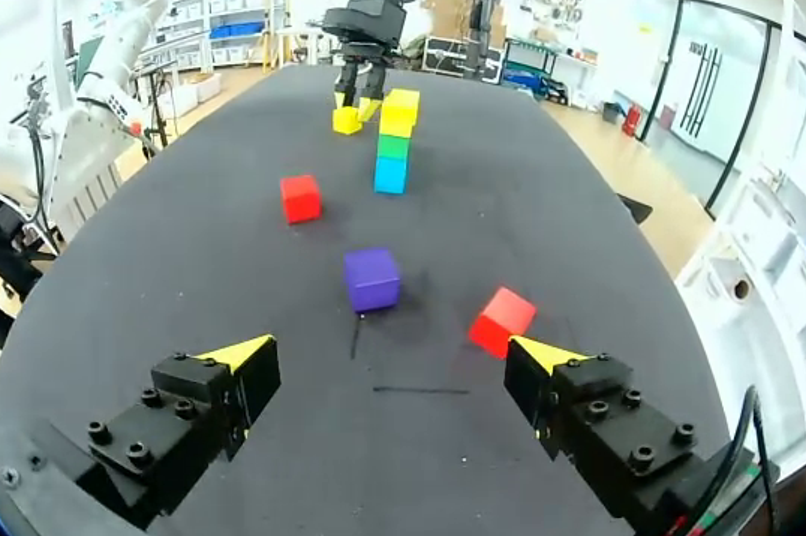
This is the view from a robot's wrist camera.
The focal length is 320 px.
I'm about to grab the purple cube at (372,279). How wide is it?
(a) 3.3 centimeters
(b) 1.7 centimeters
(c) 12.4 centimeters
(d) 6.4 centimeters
(a)

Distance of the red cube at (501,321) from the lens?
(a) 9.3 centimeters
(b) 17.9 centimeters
(b)

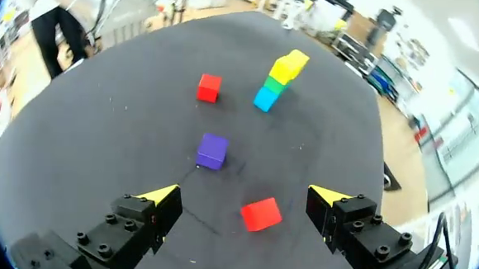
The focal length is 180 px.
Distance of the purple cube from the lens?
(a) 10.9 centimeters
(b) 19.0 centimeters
(b)

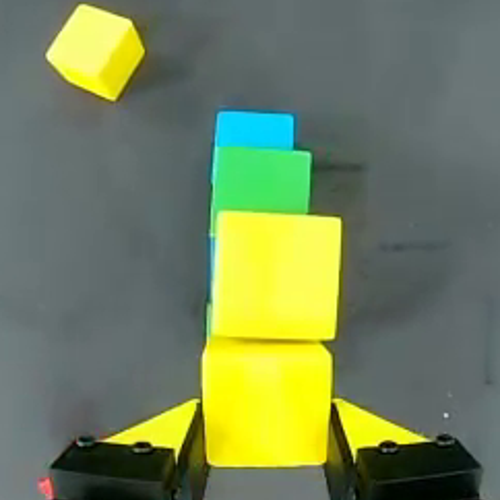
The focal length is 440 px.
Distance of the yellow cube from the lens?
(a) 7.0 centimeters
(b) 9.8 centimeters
(b)

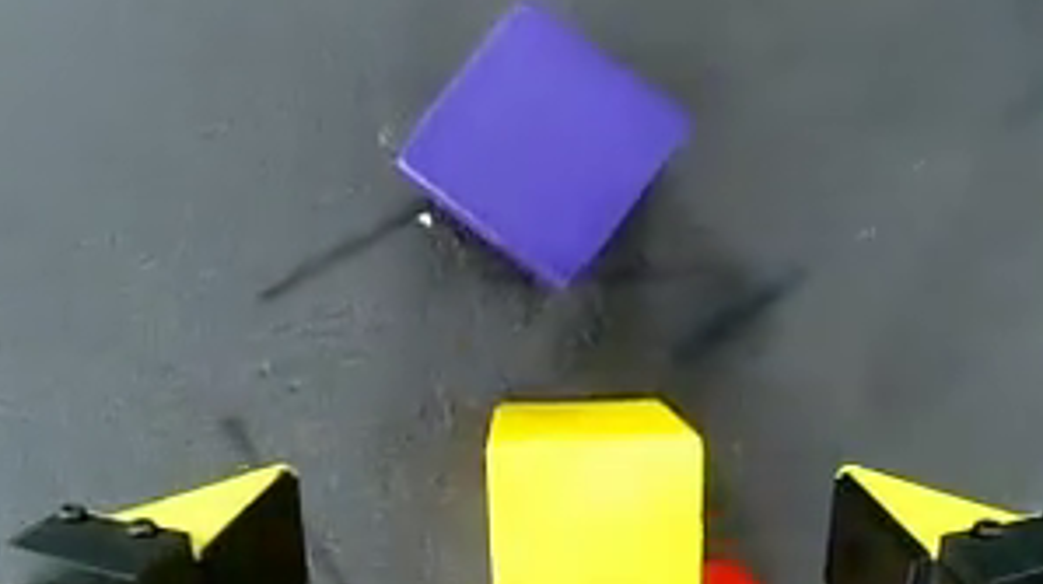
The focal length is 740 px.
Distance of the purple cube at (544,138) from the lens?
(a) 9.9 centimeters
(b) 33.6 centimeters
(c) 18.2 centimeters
(a)

